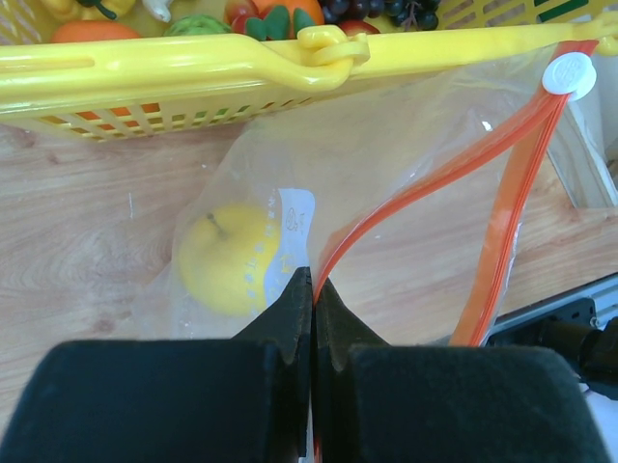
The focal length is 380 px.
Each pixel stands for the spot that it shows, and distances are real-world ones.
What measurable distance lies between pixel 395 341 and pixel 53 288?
33.6cm

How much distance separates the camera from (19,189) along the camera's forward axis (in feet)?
0.95

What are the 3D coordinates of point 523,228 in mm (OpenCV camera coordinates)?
(278, -9, 498)

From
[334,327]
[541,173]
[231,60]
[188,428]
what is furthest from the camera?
[541,173]

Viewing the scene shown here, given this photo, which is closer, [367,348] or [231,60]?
[367,348]

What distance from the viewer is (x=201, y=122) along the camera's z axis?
0.955ft

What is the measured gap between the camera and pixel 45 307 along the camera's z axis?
299 millimetres

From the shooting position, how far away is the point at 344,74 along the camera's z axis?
4.94 inches

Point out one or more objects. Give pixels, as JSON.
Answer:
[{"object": "round yellow fruit", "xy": [227, 261]}, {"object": "red-orange zipper", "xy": [435, 174]}]

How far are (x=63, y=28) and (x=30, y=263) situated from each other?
0.579 feet

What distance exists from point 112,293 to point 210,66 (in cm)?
27.0

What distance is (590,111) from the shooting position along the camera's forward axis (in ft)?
1.74

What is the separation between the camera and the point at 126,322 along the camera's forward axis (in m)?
0.32

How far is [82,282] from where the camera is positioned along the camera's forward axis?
30.8cm

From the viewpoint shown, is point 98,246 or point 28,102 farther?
point 98,246

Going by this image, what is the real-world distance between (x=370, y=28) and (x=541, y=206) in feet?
1.13

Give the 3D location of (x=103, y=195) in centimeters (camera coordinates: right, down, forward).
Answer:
(-17.6, -3.3, 31.2)

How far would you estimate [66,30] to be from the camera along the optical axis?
0.25 m
